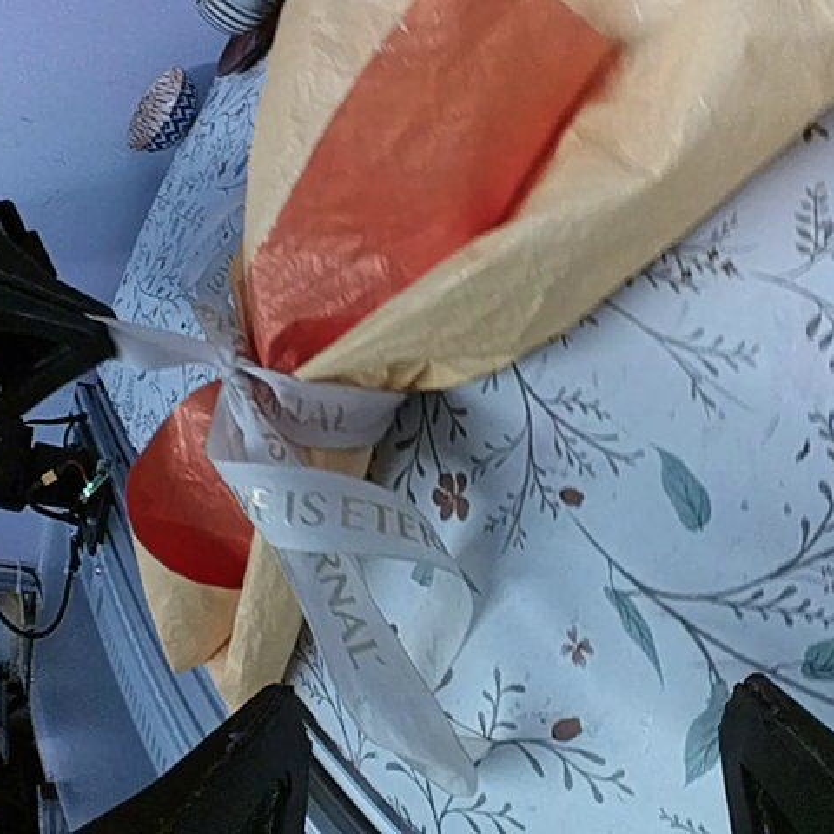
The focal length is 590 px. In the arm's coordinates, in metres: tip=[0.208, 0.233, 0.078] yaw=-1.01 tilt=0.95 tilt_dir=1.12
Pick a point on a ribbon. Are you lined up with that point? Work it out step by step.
Ribbon: at (327, 522)
Spot straight below the gripper: (663, 669)
Gap right in the image ≈ -0.065 m
Gap up in the image ≈ 0.041 m
Image right, in the arm's axes = (cos(yaw), sin(yaw)) = (cos(-1.01), sin(-1.01)) = (0.532, -0.847)
Image up, in the arm's axes = (-sin(yaw), cos(yaw)) = (0.847, 0.532)
Move = gap right × image right + gap up × image up = -0.065 × (0.532, -0.847) + 0.041 × (0.847, 0.532) = (0.000, 0.077) m
Goal = tip + move = (0.208, 0.233) + (0.000, 0.077) = (0.208, 0.310) m
Distance to move = √(0.000² + 0.077²) = 0.077 m
Lined up (within 0.02 m)? 0.077 ≥ 0.02, so no
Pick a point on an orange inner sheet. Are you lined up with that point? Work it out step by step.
Orange inner sheet: at (447, 125)
Spot straight below the gripper: (663, 669)
Gap right in the image ≈ -0.005 m
Gap up in the image ≈ 0.124 m
Image right, in the arm's axes = (cos(yaw), sin(yaw)) = (cos(-1.01), sin(-1.01)) = (0.532, -0.847)
Image up, in the arm's axes = (-sin(yaw), cos(yaw)) = (0.847, 0.532)
Move = gap right × image right + gap up × image up = -0.005 × (0.532, -0.847) + 0.124 × (0.847, 0.532) = (0.102, 0.070) m
Goal = tip + move = (0.208, 0.233) + (0.102, 0.070) = (0.310, 0.303) m
Distance to move = √(0.102² + 0.070²) = 0.124 m
Lined up (within 0.02 m)? 0.124 ≥ 0.02, so no
